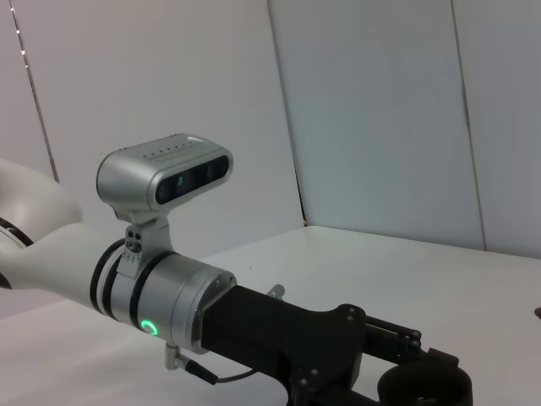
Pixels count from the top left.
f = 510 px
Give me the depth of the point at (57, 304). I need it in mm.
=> The depth is 748 mm.
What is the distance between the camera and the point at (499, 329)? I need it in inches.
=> The depth is 17.2 in.
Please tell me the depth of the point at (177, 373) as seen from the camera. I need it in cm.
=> 45.9 cm, roughly.
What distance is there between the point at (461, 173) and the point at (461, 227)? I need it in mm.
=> Just about 71 mm.
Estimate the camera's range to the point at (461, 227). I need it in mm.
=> 660 mm from the camera.
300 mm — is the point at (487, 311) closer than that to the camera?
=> No
